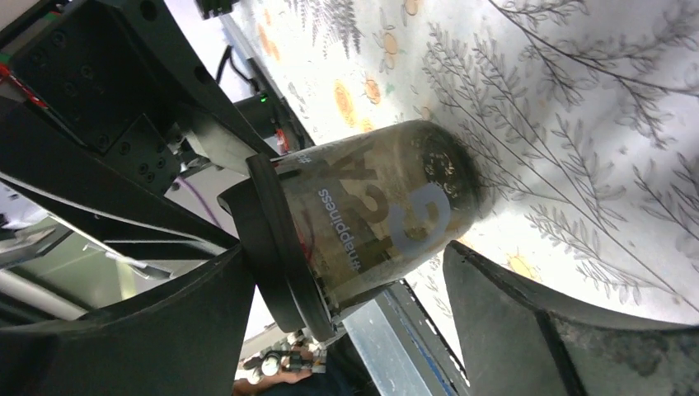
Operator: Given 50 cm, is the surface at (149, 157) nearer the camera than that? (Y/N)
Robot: Y
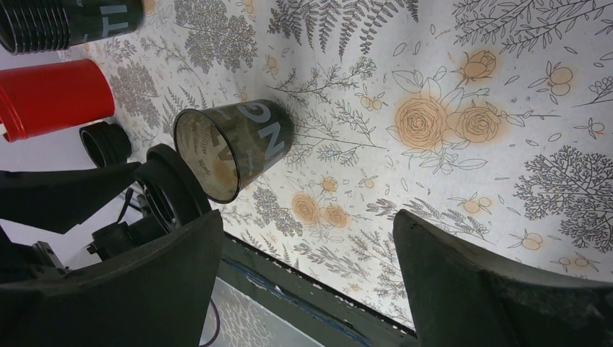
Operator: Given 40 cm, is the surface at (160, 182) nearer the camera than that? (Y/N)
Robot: Y
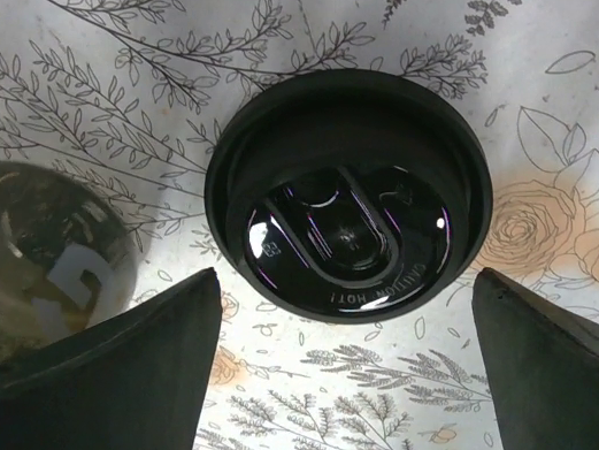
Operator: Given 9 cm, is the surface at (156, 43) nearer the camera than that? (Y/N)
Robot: N
